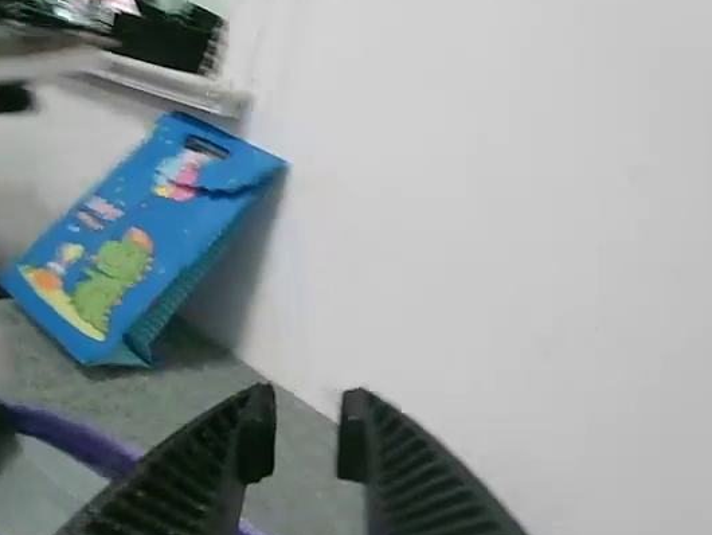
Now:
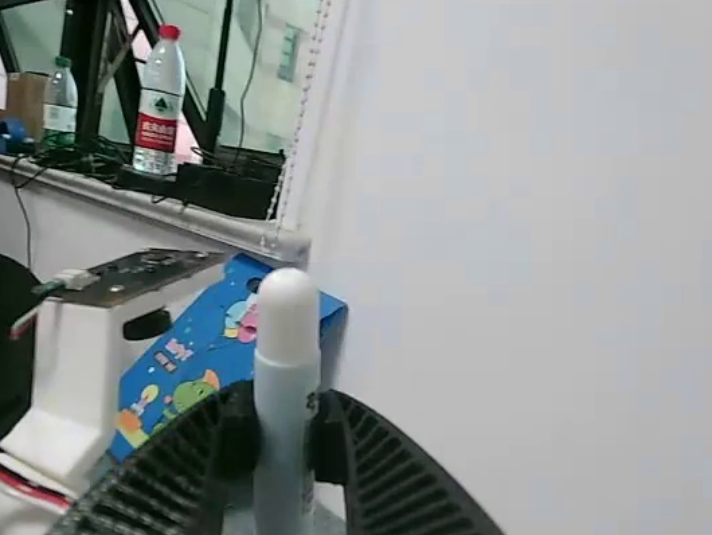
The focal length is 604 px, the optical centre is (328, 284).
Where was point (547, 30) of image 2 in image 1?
out of view
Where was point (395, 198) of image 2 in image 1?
[351, 45]
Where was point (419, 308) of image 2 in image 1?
[369, 167]
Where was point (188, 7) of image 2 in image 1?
out of view
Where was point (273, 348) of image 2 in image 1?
moved
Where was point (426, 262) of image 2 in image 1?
[380, 117]
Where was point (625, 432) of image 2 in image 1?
[571, 291]
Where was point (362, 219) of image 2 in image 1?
[313, 70]
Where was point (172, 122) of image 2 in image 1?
out of view
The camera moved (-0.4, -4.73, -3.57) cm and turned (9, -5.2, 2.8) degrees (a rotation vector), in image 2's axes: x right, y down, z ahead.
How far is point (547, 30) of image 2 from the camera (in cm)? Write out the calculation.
Match in image 1: out of view, so can't triangulate
Depth by eye ≈ 55.9 cm
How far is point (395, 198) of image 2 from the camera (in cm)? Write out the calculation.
Match in image 1: (351, 45)
Lens distortion: small
Corrected for the turn = (351, 45) rotated by (-9, 5.2, -2.8) degrees = (395, 146)
Shift in y = 146 − 198 = -52 px
Pixels from centre = 146 − 284 = -138 px
Depth = (focal length × move down − pixels from centre × move ahead) ÷ shift = (604 × (-4.73) − (-138) × (-3.57)) ÷ (-52) = (-2856.92 − 492.66) ÷ (-52) = -3349.58 ÷ (-52) = 64.4 cm
